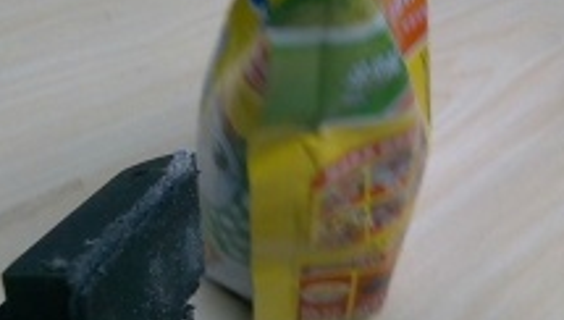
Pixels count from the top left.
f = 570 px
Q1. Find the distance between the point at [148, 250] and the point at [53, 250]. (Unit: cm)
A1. 1.2

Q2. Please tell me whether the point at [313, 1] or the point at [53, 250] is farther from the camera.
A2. point at [313, 1]

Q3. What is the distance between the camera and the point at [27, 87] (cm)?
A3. 29.7

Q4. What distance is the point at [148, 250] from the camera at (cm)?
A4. 7.8

